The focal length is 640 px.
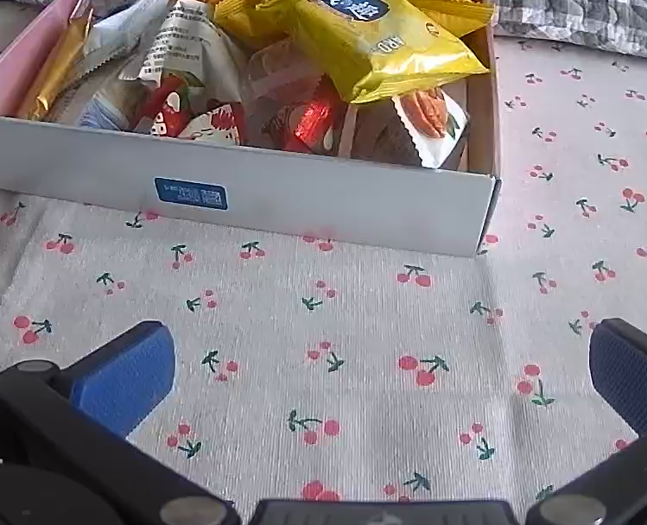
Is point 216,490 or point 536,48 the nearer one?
point 216,490

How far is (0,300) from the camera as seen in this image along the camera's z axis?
24.7 cm

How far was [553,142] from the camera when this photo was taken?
0.33 metres

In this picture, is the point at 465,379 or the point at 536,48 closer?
the point at 465,379

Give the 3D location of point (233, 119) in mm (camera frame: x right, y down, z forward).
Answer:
(-41, -63, 282)

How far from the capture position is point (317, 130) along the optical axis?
0.26 m

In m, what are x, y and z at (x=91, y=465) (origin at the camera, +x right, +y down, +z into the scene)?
(-0.027, 0.024, 0.069)

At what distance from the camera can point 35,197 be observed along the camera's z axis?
29.1 centimetres

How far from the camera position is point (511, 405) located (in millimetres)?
221

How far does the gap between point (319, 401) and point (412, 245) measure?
0.08 meters

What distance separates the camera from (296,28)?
0.25m

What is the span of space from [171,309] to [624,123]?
0.27m

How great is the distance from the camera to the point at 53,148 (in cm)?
26.6

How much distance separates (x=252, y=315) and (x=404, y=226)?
72 millimetres

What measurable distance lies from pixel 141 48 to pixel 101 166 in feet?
0.22

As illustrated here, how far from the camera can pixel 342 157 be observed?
9.61 inches

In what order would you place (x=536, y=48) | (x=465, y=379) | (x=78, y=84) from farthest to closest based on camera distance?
(x=536, y=48) → (x=78, y=84) → (x=465, y=379)

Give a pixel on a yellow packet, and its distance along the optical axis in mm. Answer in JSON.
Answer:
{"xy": [379, 39], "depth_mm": 228}
